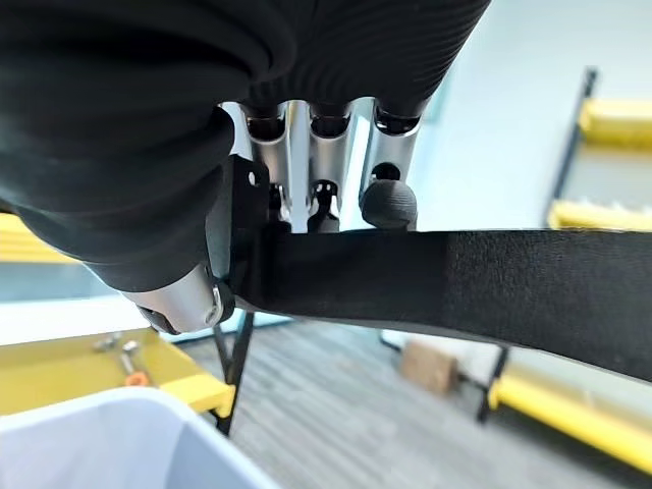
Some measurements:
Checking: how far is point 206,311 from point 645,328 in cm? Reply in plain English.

My estimate is 11.4 cm.

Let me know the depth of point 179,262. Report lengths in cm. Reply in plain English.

Depth: 7.9 cm.

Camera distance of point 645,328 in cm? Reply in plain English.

6.7 cm from the camera.

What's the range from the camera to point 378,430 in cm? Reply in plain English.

The camera is 126.7 cm from point 378,430.

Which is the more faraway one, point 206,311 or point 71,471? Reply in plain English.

Point 71,471, I'd say.

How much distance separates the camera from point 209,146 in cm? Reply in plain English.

Roughly 6.3 cm.

